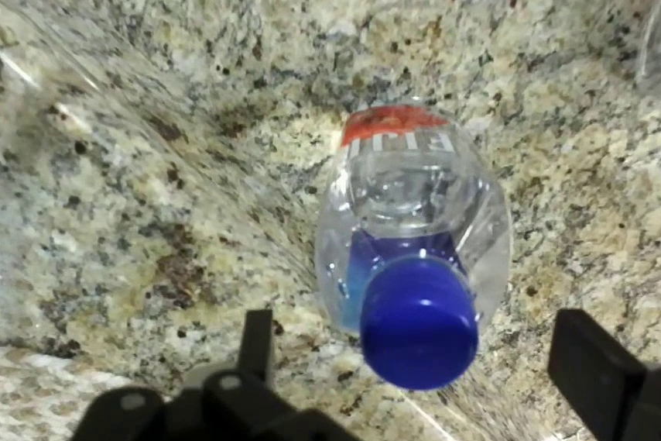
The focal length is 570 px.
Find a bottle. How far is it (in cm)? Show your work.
Position in the image: (409, 202)
Edge pixels: (319, 220), (507, 273)
Apparent span = √((507 − 319)² + (273 − 220)²) = 195 px
Physical span ≈ 6.8 cm
Depth = focal length × physical span / apparent span = 570 × 6.8 / 195 = 19.9 cm
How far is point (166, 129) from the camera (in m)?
0.253
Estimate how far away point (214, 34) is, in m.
0.286
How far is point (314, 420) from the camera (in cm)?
9.7
